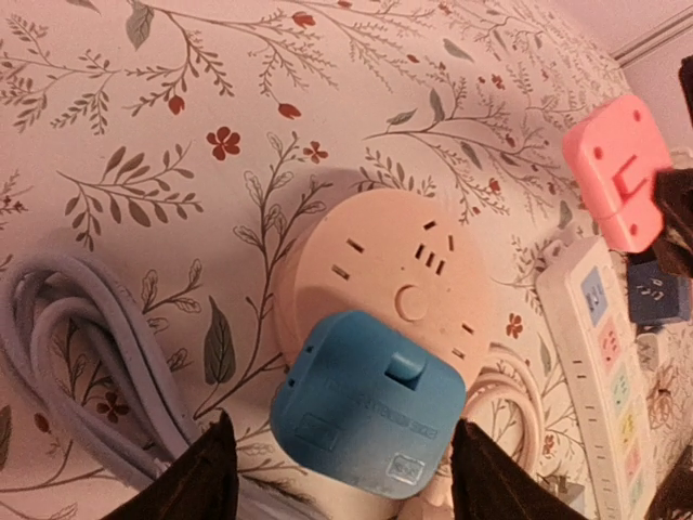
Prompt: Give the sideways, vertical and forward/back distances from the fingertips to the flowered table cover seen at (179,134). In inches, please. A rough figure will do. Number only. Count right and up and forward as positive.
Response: (-3, +3, +4)

